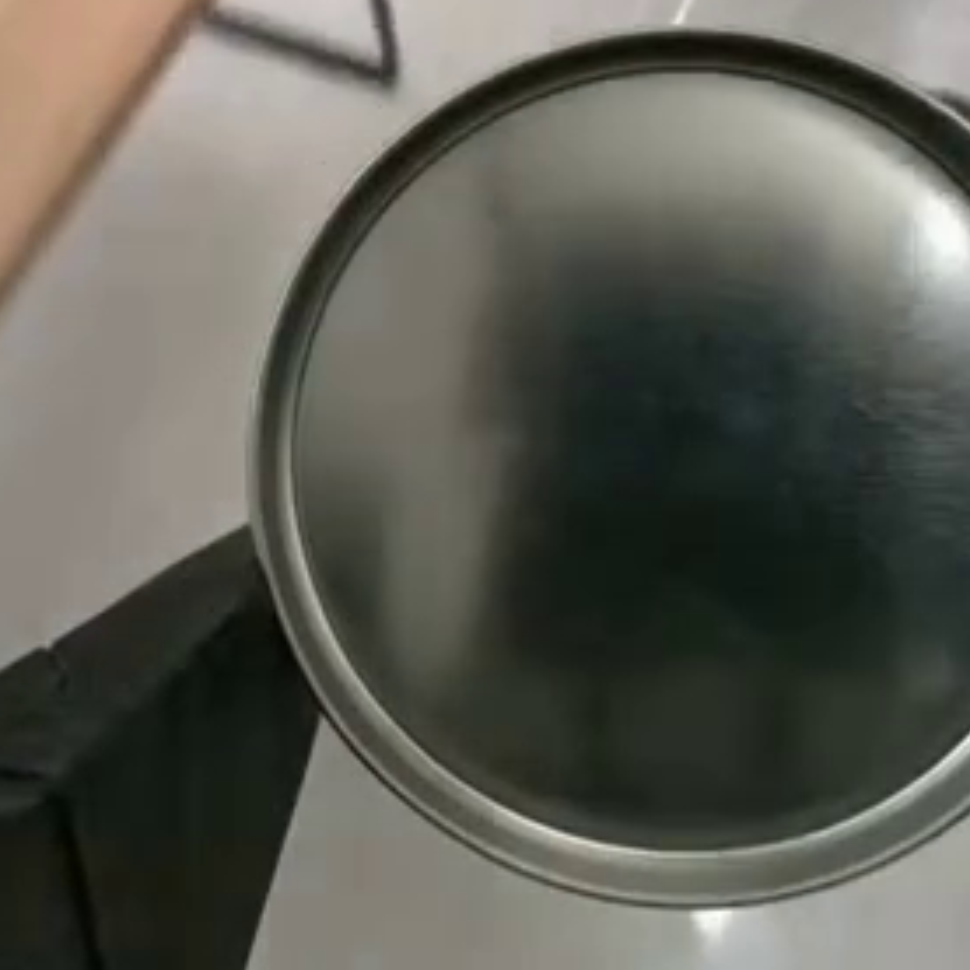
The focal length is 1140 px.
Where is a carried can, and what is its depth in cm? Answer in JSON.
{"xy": [691, 449], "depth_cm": 9.1}
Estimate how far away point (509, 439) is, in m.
0.092
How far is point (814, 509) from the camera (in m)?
0.089
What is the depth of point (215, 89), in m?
0.479
